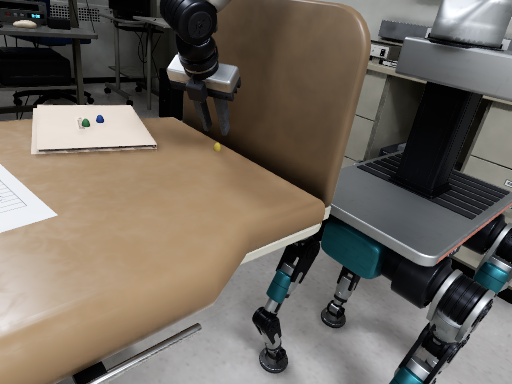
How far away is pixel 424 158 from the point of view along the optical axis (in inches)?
35.54

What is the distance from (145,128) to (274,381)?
0.915 metres

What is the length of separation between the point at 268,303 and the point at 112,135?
67.0 cm

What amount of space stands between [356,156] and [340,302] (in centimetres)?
94.8

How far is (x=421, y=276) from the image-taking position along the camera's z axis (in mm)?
745

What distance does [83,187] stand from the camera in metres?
0.615

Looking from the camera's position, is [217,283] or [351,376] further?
[351,376]

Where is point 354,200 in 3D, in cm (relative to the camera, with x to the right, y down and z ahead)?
(22.6, 1.9, 85.1)

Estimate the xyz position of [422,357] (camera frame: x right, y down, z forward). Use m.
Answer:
(0.630, 0.626, 1.405)

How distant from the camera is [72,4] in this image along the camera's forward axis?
2216 millimetres

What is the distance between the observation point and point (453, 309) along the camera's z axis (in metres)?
0.721

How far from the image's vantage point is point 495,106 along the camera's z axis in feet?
5.133

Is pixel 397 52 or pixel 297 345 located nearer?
pixel 297 345

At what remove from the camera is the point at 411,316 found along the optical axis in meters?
1.595

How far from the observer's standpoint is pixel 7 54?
2200mm

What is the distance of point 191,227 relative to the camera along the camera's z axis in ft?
1.814

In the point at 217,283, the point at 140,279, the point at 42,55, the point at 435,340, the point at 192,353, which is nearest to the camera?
the point at 140,279

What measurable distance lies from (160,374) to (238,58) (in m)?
1.001

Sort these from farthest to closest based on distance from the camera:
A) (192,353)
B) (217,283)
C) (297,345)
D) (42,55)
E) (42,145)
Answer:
(42,55), (297,345), (192,353), (42,145), (217,283)

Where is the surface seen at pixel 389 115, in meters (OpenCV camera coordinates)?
(0.734, -0.421, 2.044)

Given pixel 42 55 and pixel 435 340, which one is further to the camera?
pixel 42 55

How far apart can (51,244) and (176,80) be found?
0.372 m

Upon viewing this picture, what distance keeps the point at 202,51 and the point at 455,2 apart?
528 mm
